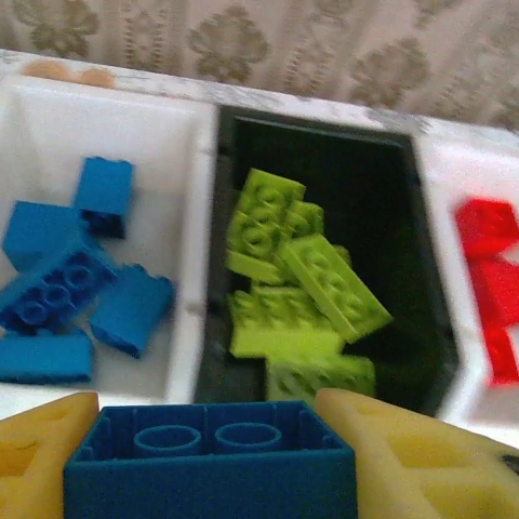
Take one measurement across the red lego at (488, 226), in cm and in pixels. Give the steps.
Actual span ≈ 3.7 cm
Opposite edges: (481, 199), (496, 253)
Apparent span = sqrt((496 - 481)^2 + (253 - 199)^2) = 56 px
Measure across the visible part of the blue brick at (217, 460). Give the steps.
Actual span ≈ 4.5 cm
Opposite edges: (69, 460), (354, 460)
Apparent span = 354 - 69 = 285 px
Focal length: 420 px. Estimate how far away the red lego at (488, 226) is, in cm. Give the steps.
Depth = focal length * actual span / apparent span = 420 * 3.7 / 56 = 27.8 cm
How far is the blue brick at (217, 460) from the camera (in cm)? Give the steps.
Depth = focal length * actual span / apparent span = 420 * 4.5 / 285 = 6.6 cm
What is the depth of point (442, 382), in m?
0.19
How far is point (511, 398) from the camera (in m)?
0.27
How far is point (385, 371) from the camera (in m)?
0.23
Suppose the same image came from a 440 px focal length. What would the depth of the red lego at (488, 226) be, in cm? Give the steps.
Depth = focal length * actual span / apparent span = 440 * 3.7 / 56 = 29.1 cm
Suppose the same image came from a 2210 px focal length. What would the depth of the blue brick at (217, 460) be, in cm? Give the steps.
Depth = focal length * actual span / apparent span = 2210 * 4.5 / 285 = 34.9 cm
